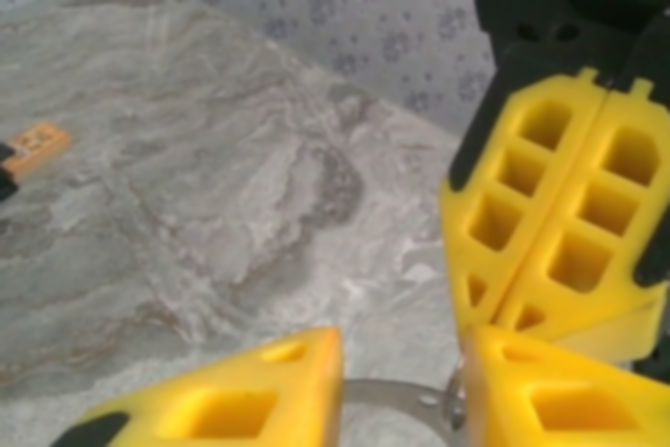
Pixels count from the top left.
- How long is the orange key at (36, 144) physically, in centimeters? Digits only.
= 5.4
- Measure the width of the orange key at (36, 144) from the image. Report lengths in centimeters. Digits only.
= 3.2
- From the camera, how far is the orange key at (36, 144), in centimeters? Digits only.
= 46.1
